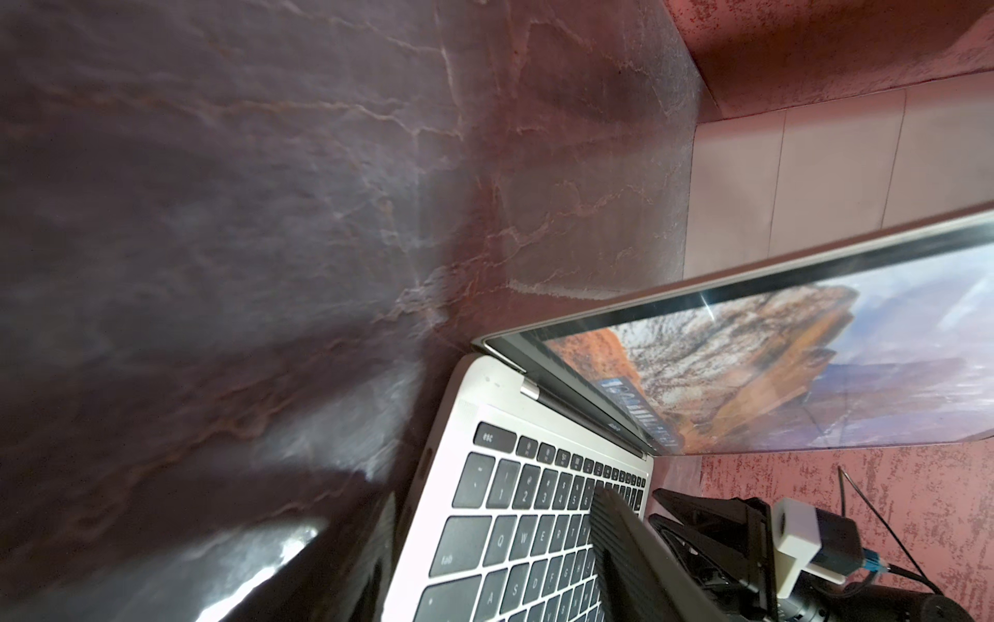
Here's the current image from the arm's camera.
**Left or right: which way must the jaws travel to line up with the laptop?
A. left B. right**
B

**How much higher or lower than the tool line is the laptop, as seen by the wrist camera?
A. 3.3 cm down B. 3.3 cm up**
B

